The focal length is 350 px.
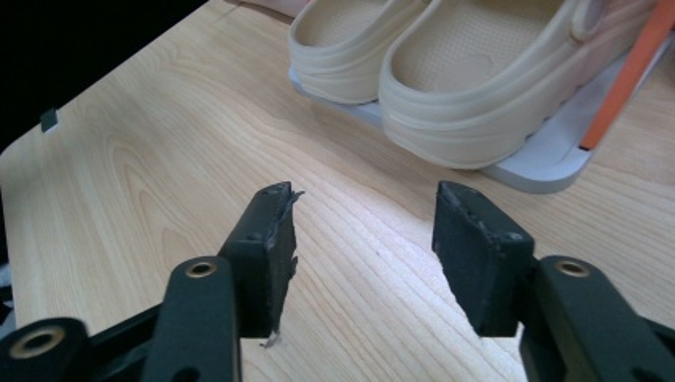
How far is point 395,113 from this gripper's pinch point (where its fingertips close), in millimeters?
90

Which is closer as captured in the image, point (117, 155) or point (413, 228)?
point (413, 228)

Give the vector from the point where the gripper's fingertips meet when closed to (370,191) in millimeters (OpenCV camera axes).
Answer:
(13, -6, 114)

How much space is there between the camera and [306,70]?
0.241 metres

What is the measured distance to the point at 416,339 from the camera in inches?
6.67

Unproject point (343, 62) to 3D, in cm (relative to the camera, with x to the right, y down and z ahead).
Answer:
(0.4, -8.3, 22.6)

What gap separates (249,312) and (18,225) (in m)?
0.388

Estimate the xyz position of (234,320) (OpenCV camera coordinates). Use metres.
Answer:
(-0.017, 0.022, 0.057)

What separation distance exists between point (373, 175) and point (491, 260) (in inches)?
6.44

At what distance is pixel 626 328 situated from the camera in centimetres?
5.4

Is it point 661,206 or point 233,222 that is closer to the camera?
point 661,206

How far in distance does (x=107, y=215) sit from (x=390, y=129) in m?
0.255

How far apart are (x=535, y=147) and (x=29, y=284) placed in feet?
1.267

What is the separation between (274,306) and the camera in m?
0.074

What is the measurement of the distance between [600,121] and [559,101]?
0.025m

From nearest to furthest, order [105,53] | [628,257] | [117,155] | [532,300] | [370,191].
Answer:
[532,300] → [628,257] → [370,191] → [117,155] → [105,53]

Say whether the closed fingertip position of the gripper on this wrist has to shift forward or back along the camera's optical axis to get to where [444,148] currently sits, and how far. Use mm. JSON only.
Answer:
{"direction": "forward", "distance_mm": 69}

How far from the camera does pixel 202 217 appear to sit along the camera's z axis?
0.852 ft

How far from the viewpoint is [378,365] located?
6.63 inches

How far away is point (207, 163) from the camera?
29.3cm

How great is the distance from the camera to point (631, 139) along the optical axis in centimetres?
19.2

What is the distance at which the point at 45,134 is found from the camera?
419mm

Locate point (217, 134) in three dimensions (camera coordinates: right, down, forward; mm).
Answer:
(-108, -51, 311)

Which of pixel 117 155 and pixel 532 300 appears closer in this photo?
pixel 532 300

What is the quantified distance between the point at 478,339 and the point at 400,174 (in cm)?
10.7

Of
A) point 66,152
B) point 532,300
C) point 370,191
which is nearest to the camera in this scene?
point 532,300

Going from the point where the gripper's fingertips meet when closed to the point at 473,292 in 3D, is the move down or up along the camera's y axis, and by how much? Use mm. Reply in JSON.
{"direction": "down", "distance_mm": 17}
